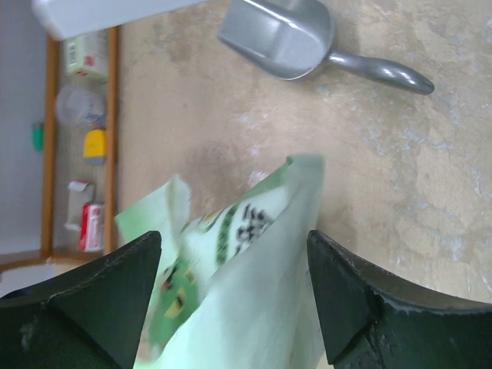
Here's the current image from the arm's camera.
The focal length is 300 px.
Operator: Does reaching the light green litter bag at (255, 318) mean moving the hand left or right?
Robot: Right
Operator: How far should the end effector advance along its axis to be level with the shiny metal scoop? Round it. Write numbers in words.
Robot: Twenty-seven centimetres
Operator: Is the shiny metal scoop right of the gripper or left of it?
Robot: Right
